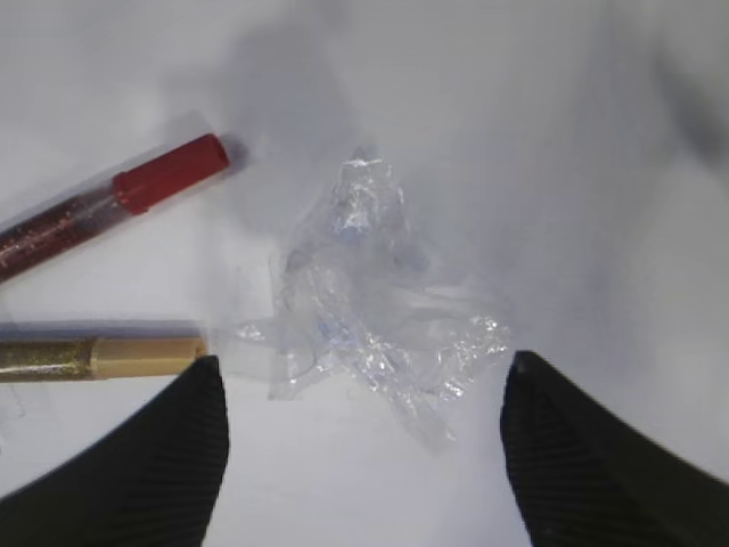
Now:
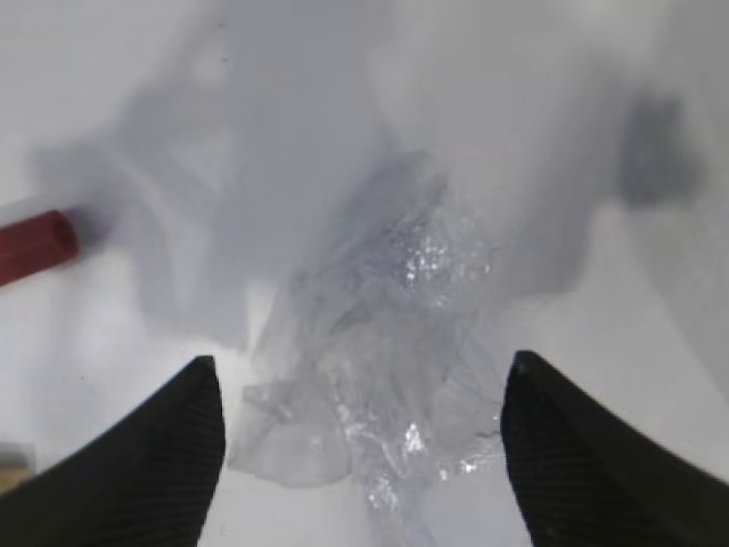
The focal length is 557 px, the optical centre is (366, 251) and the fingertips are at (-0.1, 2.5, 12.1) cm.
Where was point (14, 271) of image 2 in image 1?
[184, 179]
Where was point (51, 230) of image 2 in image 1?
[211, 146]
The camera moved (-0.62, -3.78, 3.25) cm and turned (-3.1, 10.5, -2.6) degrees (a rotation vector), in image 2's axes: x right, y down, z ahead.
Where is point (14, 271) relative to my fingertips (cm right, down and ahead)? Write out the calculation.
In image 1: (184, 179)
Lens distortion: small
Corrected for the turn = (184, 179) rotated by (3.1, -10.5, 2.6) degrees = (65, 129)
Shift in y = 129 − 271 = -142 px
Pixels from centre = 129 − 251 = -122 px
Depth = (focal length × move down − pixels from centre × move ahead) / shift = (557 × (-3.78) − (-122) × 3.25) / (-142) = (-2105.46 − (-396.5)) / (-142) = -1708.96 / (-142) = 12.0 cm
Right of the camera = (x − centre x) × depth / focal length = (14 − 366) × 12.0 / 557 = -7.6 cm
Down from the camera = (y − centre y) × depth / focal length = (271 − 251) × 12.0 / 557 = 0.4 cm
From the fingertips = (right, down, depth) − fingertips = (-7.6, 0.4, 12.0) − (-0.1, 2.5, 12.1) = (-7.5, -2.1, -0.1) cm
Between the fingers? no
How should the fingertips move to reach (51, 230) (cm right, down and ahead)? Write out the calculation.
In image 1: (211, 146)
Lens distortion: small
Corrected for the turn = (211, 146) rotated by (3.1, -10.5, 2.6) degrees = (97, 96)
Shift in y = 96 − 230 = -134 px
Pixels from centre = 96 − 251 = -155 px
Depth = (focal length × move down − pixels from centre × move ahead) / shift = (557 × (-3.78) − (-155) × 3.25) / (-134) = (-2105.46 − (-503.75)) / (-134) = -1601.71 / (-134) = 12.0 cm
Right of the camera = (x − centre x) × depth / focal length = (51 − 366) × 12.0 / 557 = -6.8 cm
Down from the camera = (y − centre y) × depth / focal length = (230 − 251) × 12.0 / 557 = -0.5 cm
From the fingertips = (right, down, depth) − fingertips = (-6.8, -0.5, 12.0) − (-0.1, 2.5, 12.1) = (-6.7, -3.0, -0.1) cm
Between the fingers? no
